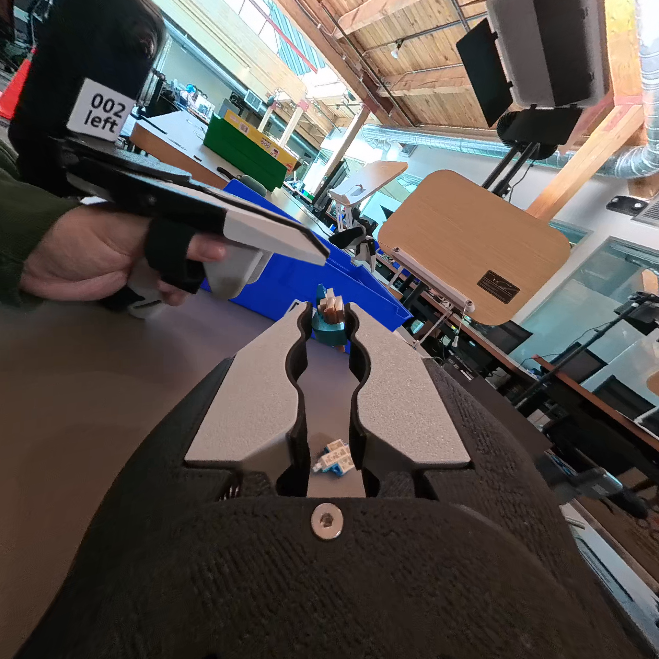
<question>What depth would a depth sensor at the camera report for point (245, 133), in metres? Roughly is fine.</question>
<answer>0.9</answer>
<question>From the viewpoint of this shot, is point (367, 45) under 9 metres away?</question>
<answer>yep</answer>
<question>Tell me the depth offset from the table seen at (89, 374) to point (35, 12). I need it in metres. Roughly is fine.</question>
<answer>2.6</answer>
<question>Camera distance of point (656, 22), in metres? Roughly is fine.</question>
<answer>1.5</answer>
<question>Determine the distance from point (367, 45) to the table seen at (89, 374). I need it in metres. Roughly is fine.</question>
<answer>7.0</answer>
